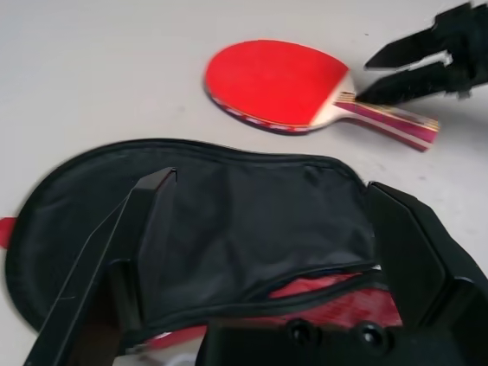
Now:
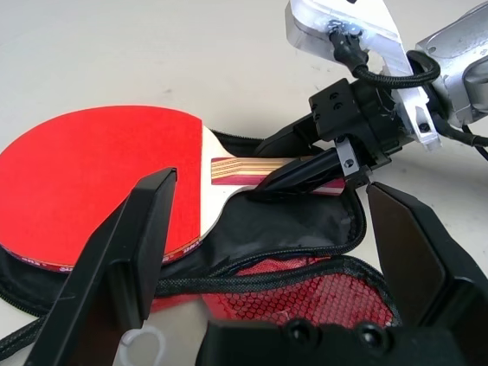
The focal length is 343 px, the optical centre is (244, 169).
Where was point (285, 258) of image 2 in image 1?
[318, 276]
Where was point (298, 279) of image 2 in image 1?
[331, 298]
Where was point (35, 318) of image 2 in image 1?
hidden
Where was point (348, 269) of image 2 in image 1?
[377, 283]
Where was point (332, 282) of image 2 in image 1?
[364, 298]
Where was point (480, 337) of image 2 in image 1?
on the gripper
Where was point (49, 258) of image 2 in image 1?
hidden
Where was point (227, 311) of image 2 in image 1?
hidden
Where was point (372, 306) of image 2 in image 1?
hidden
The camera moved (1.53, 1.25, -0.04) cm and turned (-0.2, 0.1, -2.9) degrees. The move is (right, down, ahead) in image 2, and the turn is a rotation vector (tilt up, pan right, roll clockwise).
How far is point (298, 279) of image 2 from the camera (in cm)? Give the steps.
Match in image 1: (331, 298)
Lens distortion: small
With the camera's turn undone = (331, 298) rotated by (0.2, -0.1, 2.9) degrees = (324, 301)
Disparity in x = 324 - 298 = 26 px
Pixels from centre = 324 - 244 = 80 px
Depth = (focal length * move right - pixels from centre * move ahead) / disparity = (343 * 1.53 - 80 * (-0.04)) / 26 = (524.79 - (-3.2)) / 26 = 527.99 / 26 = 20.3 cm
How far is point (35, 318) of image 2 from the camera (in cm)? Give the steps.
Match in image 1: hidden, so can't triangulate
Depth by eye: about 19.1 cm
